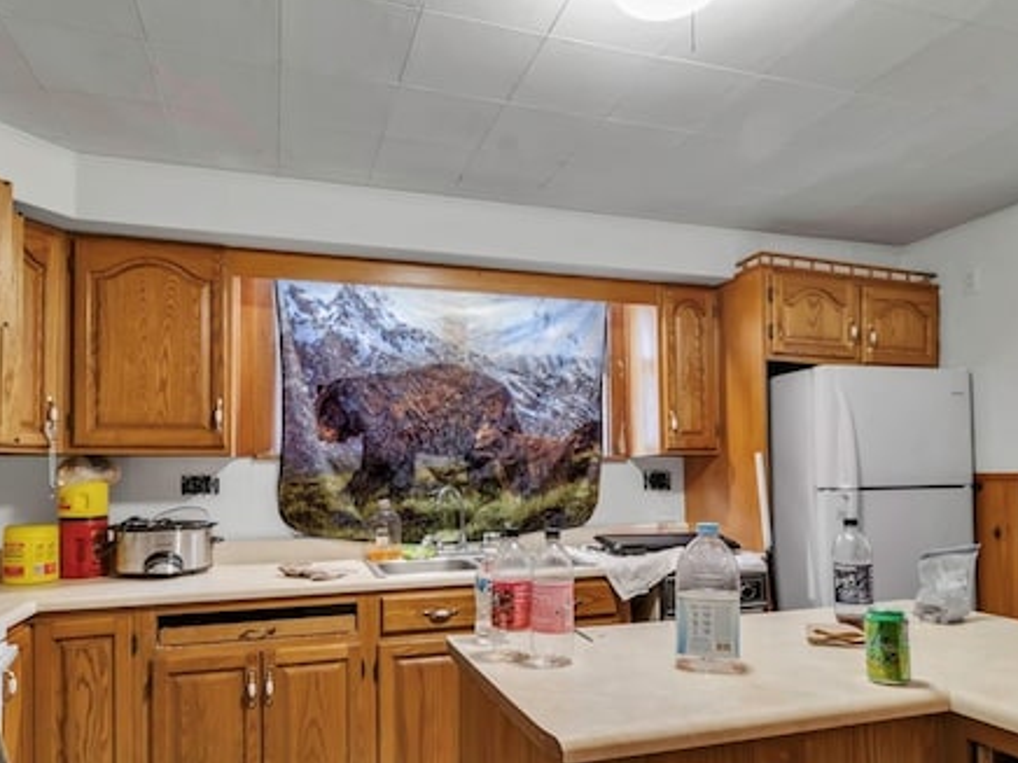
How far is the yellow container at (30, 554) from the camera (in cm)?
228.3
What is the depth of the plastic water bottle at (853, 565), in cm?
163.1
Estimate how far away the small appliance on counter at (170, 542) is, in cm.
237.3
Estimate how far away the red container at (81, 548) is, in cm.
240.2
